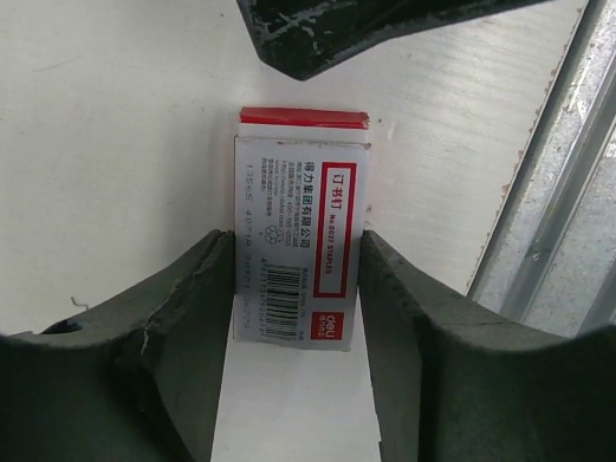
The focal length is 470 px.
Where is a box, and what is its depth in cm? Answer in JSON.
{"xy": [302, 196], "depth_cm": 13.4}
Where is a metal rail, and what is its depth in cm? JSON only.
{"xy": [578, 190], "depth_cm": 14.9}
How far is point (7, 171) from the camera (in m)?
0.152
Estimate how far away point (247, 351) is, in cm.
16.5
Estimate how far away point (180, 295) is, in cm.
9.0
